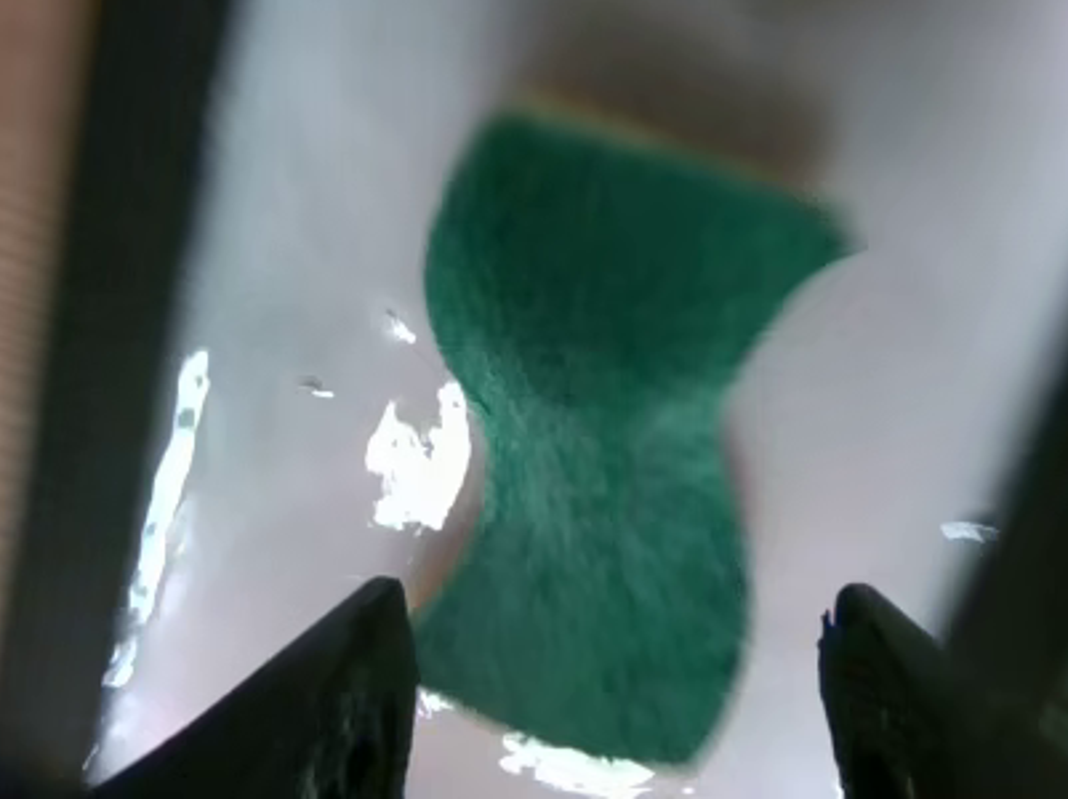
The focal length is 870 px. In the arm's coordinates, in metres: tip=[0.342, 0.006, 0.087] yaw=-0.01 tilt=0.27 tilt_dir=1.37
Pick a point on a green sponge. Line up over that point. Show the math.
Green sponge: at (621, 257)
Spot straight below the gripper: (595, 450)
Gap right in the image ≈ 0.004 m
Gap up in the image ≈ 0.034 m
Image right, in the arm's axes = (cos(yaw), sin(yaw)) = (cos(-0.01), sin(-0.01)) = (1.000, -0.010)
Image up, in the arm's axes = (-sin(yaw), cos(yaw)) = (0.010, 1.000)
Move = gap right × image right + gap up × image up = 0.004 × (1.000, -0.010) + 0.034 × (0.010, 1.000) = (0.004, 0.034) m
Target = tip + move = (0.342, 0.006) + (0.004, 0.034) = (0.346, 0.040) m
Length of the move = √(0.004² + 0.034²) = 0.034 m
Lined up to begin with (within 0.02 m)? 0.034 ≥ 0.02, so no
